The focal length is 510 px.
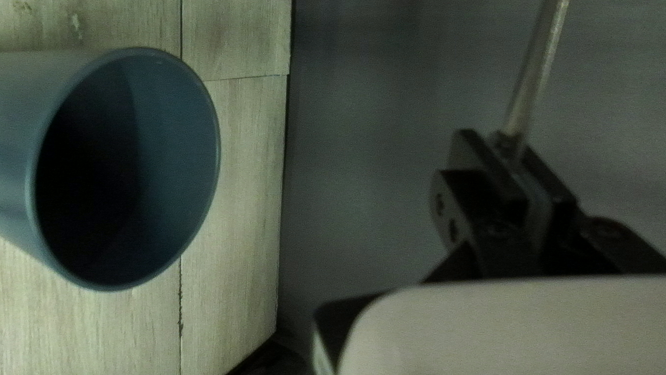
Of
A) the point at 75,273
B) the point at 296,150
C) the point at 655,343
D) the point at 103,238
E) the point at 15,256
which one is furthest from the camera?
the point at 296,150

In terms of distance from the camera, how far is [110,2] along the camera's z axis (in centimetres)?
31.8

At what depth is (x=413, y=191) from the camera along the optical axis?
0.555m

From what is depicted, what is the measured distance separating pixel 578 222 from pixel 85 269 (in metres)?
0.156

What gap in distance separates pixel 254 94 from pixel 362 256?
0.225 m

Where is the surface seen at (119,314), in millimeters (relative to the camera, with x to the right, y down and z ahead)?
(-164, 98, 384)

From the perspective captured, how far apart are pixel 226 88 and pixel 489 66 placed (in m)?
0.255

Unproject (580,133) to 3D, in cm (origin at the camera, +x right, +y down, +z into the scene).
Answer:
(22.0, -4.9, 48.3)

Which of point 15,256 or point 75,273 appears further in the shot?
point 15,256

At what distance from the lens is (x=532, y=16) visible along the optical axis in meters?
0.489

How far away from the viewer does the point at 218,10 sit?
0.411 meters

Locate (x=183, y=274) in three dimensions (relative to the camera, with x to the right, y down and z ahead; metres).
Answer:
(-0.132, 0.076, 0.443)

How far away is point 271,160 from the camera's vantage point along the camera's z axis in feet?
1.751

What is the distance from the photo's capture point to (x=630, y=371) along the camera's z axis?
7.5 cm

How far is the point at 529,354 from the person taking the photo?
76 millimetres

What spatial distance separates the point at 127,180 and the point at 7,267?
12.6 cm

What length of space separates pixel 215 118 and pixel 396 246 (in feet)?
1.292

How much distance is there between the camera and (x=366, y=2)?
55.3 centimetres

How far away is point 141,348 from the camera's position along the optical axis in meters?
0.415

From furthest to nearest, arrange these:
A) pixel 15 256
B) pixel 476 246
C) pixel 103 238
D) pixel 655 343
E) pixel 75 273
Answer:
pixel 15 256 > pixel 103 238 > pixel 75 273 > pixel 476 246 > pixel 655 343

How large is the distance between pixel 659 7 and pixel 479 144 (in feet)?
1.313

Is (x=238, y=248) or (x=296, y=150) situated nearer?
(x=238, y=248)

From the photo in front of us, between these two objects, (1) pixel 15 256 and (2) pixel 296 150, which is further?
(2) pixel 296 150
